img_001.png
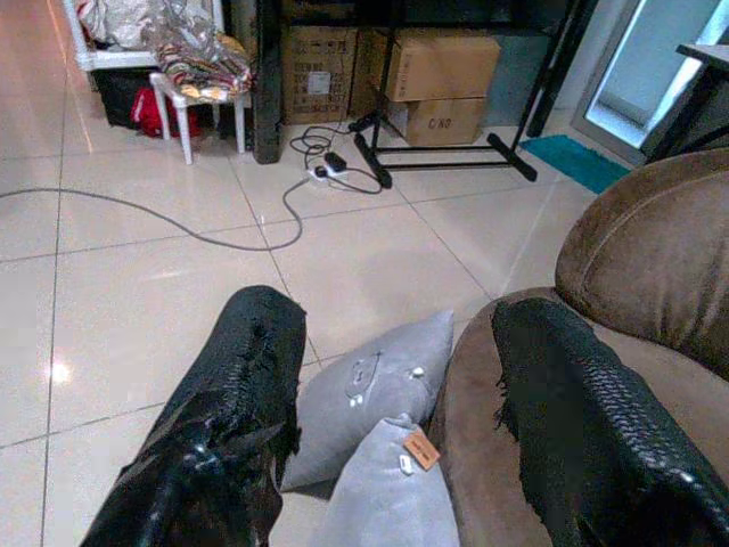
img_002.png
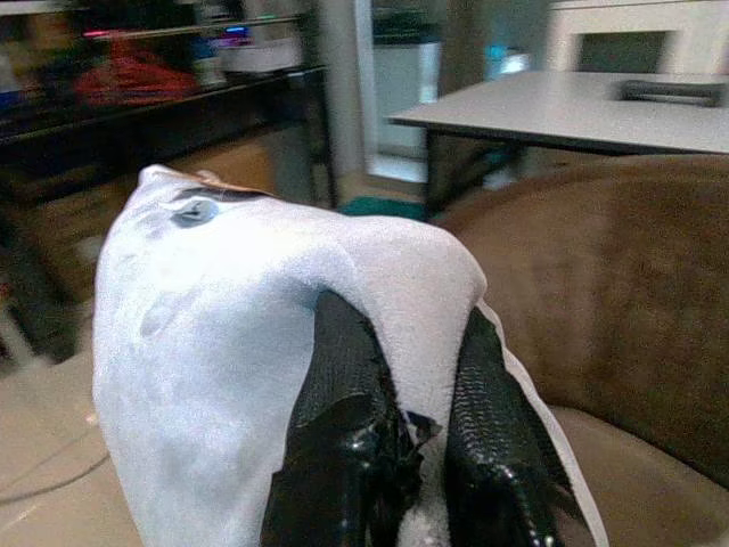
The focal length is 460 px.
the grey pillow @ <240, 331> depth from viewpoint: 0.11 m
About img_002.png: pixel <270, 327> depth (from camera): 0.10 m
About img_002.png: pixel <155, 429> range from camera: 0.13 m
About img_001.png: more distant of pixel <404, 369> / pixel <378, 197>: pixel <378, 197>
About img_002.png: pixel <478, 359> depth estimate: 0.07 m
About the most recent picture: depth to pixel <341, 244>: 0.09 m
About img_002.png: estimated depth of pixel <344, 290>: 0.08 m
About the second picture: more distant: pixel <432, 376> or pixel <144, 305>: pixel <144, 305>
